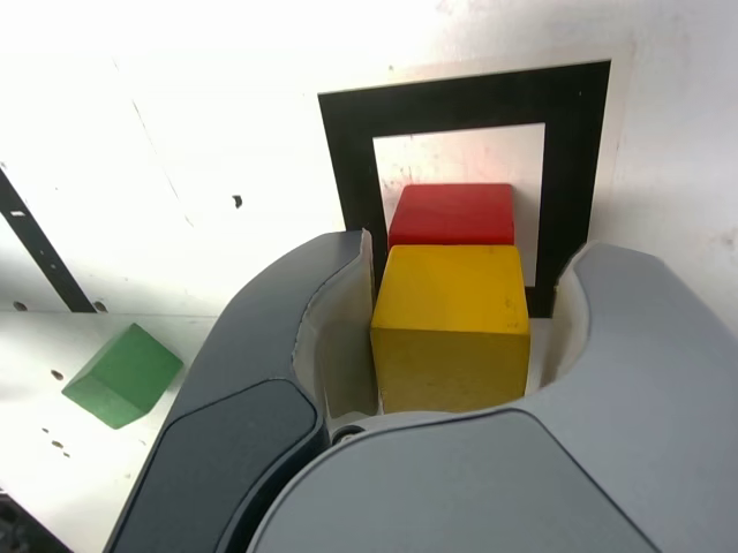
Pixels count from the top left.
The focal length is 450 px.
<question>What's the distance to the yellow cube seen at 451,317 from the camera position? In millimeters, please. Digits only.</question>
<answer>112</answer>
<question>From where this photo was taken, how far away is the green cube seen at 122,373? In millimeters, please. Digits only.</question>
<answer>251</answer>
<question>Of the point at 254,182 and the red cube seen at 451,216, which one is farther from the camera?</question>
<answer>point at 254,182</answer>
